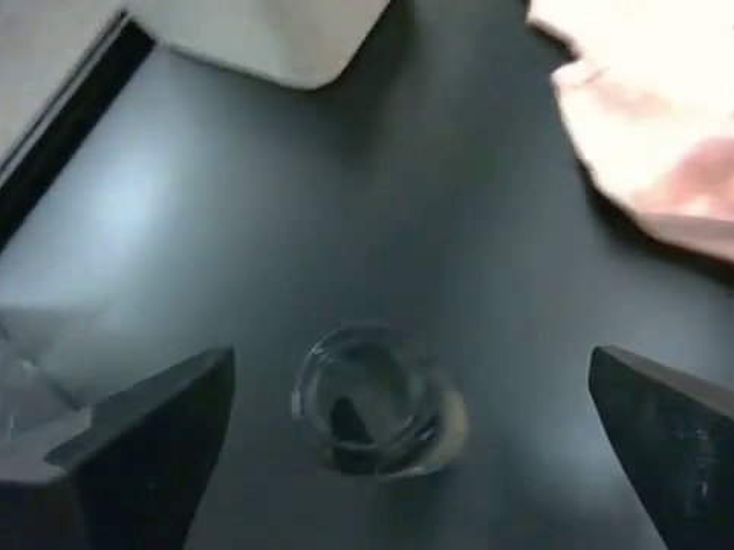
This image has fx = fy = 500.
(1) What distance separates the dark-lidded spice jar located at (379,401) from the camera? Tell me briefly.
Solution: Looks like 13.9cm.
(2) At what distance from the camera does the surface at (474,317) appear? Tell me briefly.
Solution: Around 24.6cm.
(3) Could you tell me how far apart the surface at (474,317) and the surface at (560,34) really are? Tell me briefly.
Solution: approx 17.6cm
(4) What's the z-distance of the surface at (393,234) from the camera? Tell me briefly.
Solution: The surface at (393,234) sits about 27.4cm away.
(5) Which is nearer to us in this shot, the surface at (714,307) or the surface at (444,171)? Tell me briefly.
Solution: The surface at (714,307), by the look of it.
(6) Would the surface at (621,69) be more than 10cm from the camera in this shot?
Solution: Yep.
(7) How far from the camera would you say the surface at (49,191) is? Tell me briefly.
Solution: Approximately 35.3cm.
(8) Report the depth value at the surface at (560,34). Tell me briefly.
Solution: Close to 28.6cm.
